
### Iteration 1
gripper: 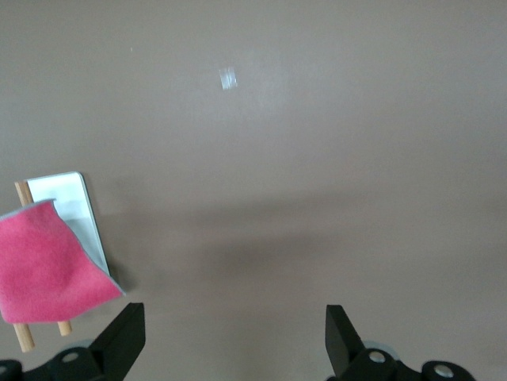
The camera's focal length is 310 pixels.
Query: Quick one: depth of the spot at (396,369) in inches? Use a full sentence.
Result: Relative to the camera, the spot at (396,369) sits at a depth of 3.9 inches.
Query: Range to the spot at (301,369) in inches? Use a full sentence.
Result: The distance from the camera to the spot at (301,369) comes out to 23.5 inches.

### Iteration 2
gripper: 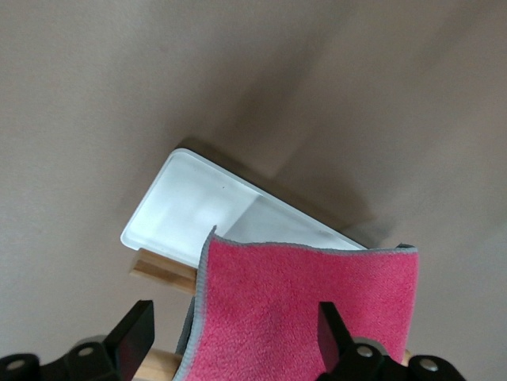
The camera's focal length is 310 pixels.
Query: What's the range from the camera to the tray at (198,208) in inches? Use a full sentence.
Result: The distance from the camera to the tray at (198,208) comes out to 10.4 inches.
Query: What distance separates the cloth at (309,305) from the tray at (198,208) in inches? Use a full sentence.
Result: The distance from the cloth at (309,305) to the tray at (198,208) is 4.8 inches.

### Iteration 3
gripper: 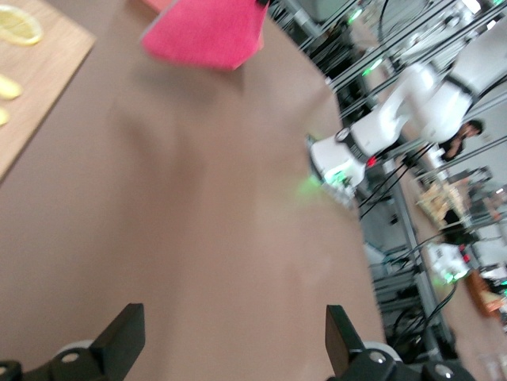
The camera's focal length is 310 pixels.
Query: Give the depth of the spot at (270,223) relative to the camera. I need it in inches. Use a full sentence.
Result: The spot at (270,223) appears at a camera distance of 26.6 inches.
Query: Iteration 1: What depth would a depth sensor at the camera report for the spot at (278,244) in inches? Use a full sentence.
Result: The spot at (278,244) has a depth from the camera of 21.7 inches.
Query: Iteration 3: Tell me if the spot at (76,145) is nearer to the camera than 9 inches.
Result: No

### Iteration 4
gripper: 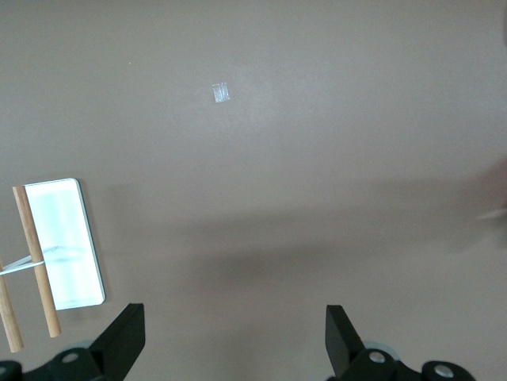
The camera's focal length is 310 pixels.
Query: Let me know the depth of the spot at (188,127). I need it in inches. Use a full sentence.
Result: The spot at (188,127) has a depth from the camera of 21.1 inches.

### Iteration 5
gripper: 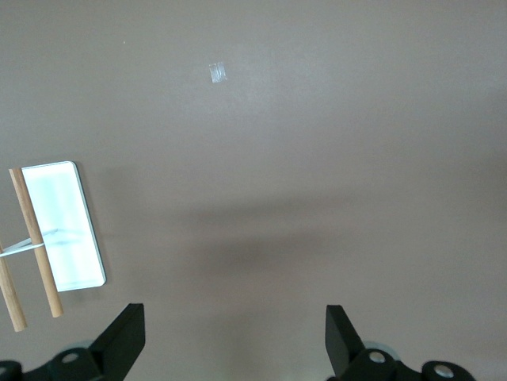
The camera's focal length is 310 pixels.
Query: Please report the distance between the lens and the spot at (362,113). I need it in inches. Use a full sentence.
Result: Relative to the camera, the spot at (362,113) sits at a depth of 20.7 inches.
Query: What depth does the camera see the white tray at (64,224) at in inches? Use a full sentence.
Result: The distance from the camera to the white tray at (64,224) is 22.3 inches.
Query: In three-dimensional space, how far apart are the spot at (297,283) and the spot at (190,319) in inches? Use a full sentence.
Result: The distance separating the spot at (297,283) and the spot at (190,319) is roughly 8.8 inches.
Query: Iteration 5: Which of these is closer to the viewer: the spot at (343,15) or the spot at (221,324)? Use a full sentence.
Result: Looking at the spot at (343,15) and the spot at (221,324), what sits nearer the lens is the spot at (343,15).
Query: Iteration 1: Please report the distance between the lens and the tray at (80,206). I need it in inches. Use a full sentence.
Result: The camera sees the tray at (80,206) at a depth of 21.2 inches.
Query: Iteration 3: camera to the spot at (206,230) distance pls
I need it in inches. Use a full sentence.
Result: The photo places the spot at (206,230) at a depth of 21.1 inches.
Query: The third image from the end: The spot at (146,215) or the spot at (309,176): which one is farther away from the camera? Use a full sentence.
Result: Between the spot at (146,215) and the spot at (309,176), the object deeper in the scene is the spot at (309,176).
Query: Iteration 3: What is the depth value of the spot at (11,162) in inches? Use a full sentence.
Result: The estimated depth of the spot at (11,162) from the camera is 14.2 inches.
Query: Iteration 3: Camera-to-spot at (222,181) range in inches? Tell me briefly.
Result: The spot at (222,181) sits 24.5 inches from the camera.
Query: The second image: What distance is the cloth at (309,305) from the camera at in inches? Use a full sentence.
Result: Looking through the camera, the cloth at (309,305) is about 7.7 inches away.
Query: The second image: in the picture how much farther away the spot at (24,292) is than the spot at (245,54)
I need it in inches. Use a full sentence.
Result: The spot at (24,292) is more remote from the camera than the spot at (245,54) by 3.2 inches.
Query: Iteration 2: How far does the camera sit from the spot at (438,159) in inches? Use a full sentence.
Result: From the lens, the spot at (438,159) is about 10.9 inches away.
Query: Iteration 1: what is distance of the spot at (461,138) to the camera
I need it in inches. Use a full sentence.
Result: The spot at (461,138) appears at a camera distance of 20.2 inches.
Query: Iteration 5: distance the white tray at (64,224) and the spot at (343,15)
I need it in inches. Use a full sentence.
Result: The actual distance between the white tray at (64,224) and the spot at (343,15) is close to 24.1 inches.
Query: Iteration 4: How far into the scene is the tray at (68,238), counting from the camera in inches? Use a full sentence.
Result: From where the picture was taken, the tray at (68,238) is about 22.1 inches away.
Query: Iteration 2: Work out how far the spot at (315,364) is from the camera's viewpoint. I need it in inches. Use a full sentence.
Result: From where the picture was taken, the spot at (315,364) is about 7.4 inches away.
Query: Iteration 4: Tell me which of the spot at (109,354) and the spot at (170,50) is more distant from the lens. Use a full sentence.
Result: Between the spot at (170,50) and the spot at (109,354), the one that lies farther from the camera is the spot at (170,50).
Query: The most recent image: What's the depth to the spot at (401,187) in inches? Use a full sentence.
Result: The distance from the camera to the spot at (401,187) comes out to 21.6 inches.
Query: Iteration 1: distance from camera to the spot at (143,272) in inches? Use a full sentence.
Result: Along the camera's viewing axis, the spot at (143,272) is 22.2 inches out.
